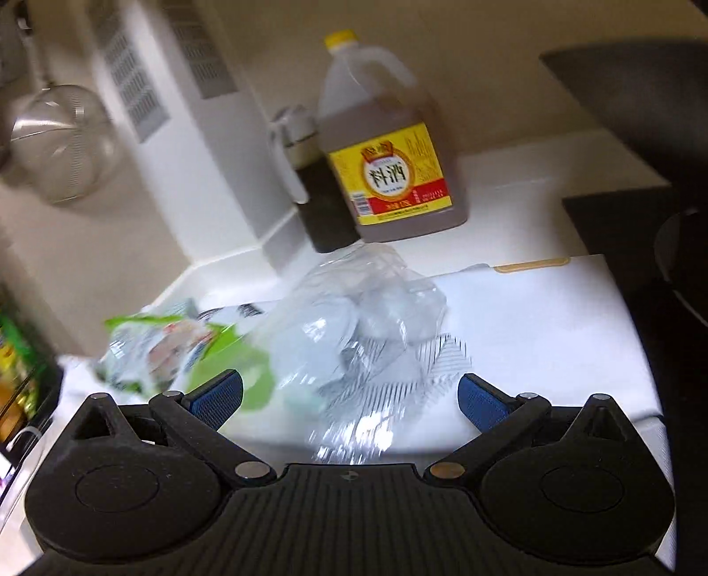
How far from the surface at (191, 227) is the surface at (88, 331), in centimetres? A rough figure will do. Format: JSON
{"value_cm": 21}
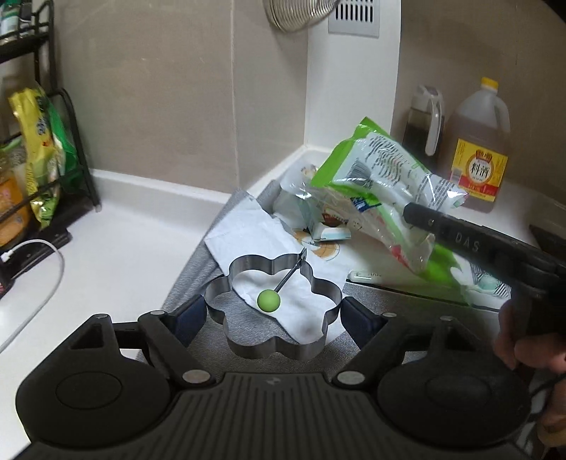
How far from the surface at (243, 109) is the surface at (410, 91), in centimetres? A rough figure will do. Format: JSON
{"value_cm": 40}
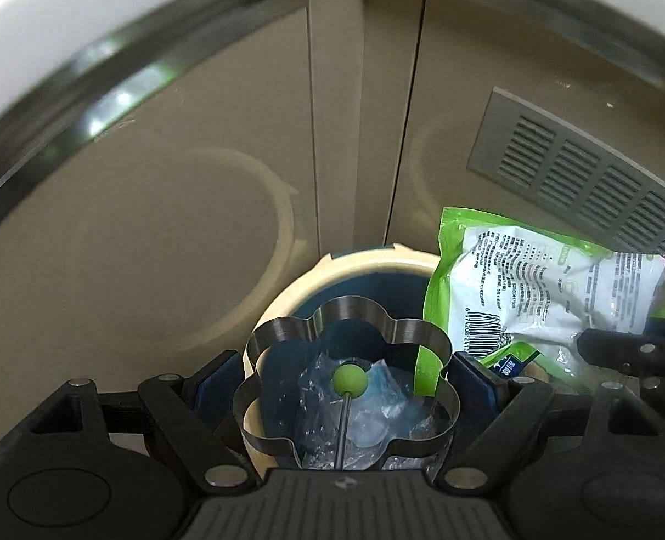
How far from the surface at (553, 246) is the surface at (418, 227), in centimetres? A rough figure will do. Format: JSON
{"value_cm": 24}
